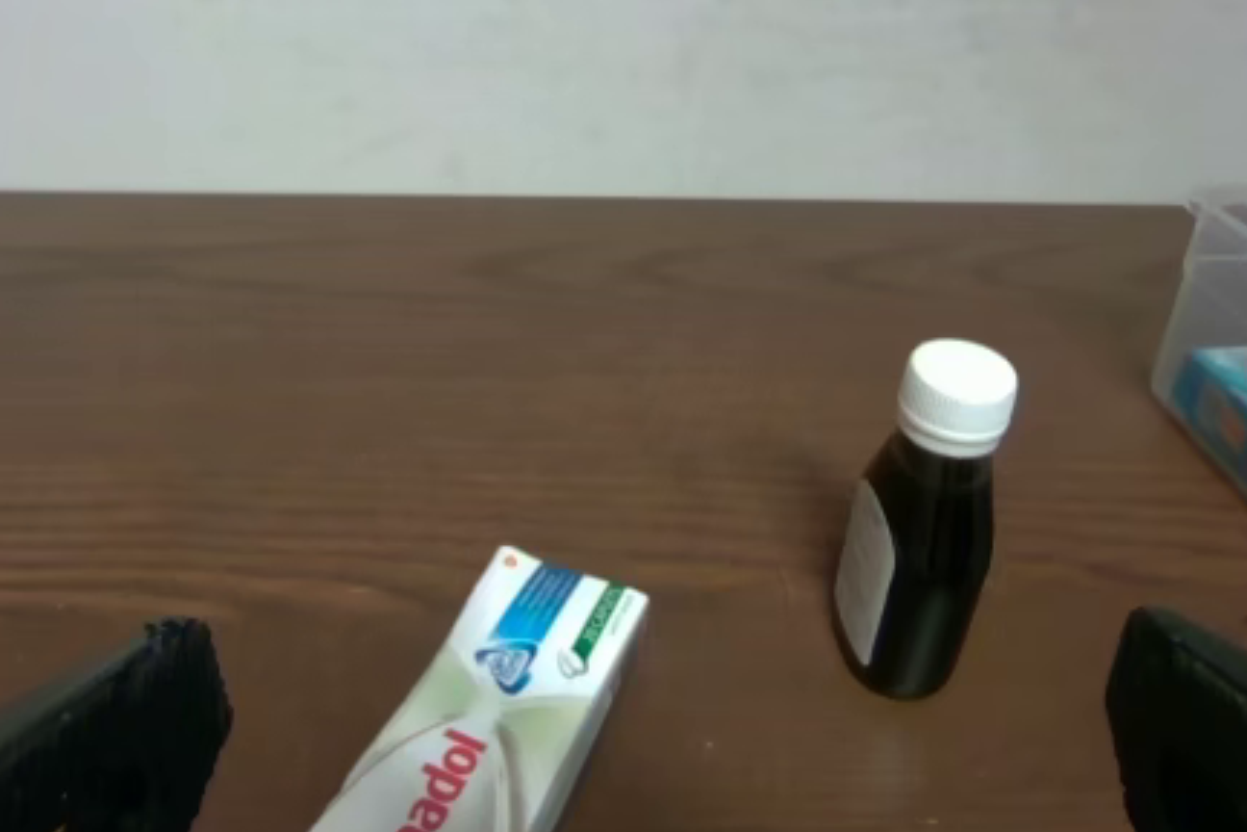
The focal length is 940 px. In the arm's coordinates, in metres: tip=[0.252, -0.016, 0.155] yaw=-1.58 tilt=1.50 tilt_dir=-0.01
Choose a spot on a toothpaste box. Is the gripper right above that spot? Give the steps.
Toothpaste box: pixel (469, 769)
Going straight down, the gripper lands: below the image
Offset right in the image ≈ -0.035 m
Offset up in the image ≈ 0.081 m
Image right, in the arm's axes = (cos(yaw), sin(yaw)) = (cos(-1.58), sin(-1.58)) = (-0.009, -1.000)
Image up, in the arm's axes = (-sin(yaw), cos(yaw)) = (1.000, -0.009)
Move = offset right × image right + offset up × image up = -0.035 × (-0.009, -1.000) + 0.081 × (1.000, -0.009) = (0.081, 0.034) m
Target = tip + move = (0.252, -0.016) + (0.081, 0.034) = (0.333, 0.018) m
Distance to move = √(0.081² + 0.034²) = 0.088 m
Lined up (within 0.02 m)? 0.088 ≥ 0.02, so no
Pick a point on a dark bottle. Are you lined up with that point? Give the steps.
Dark bottle: pixel (916, 544)
Going straight down, the gripper lands: below the image
Offset right in the image ≈ 0.084 m
Offset up in the image ≈ 0.133 m
Image right, in the arm's axes = (cos(yaw), sin(yaw)) = (cos(-1.58), sin(-1.58)) = (-0.009, -1.000)
Image up, in the arm's axes = (-sin(yaw), cos(yaw)) = (1.000, -0.009)
Move = offset right × image right + offset up × image up = 0.084 × (-0.009, -1.000) + 0.133 × (1.000, -0.009) = (0.132, -0.085) m
Target = tip + move = (0.252, -0.016) + (0.132, -0.085) = (0.384, -0.101) m
Distance to move = √(0.132² + (-0.085)²) = 0.157 m
Lined up (within 0.02 m)? 0.157 ≥ 0.02, so no
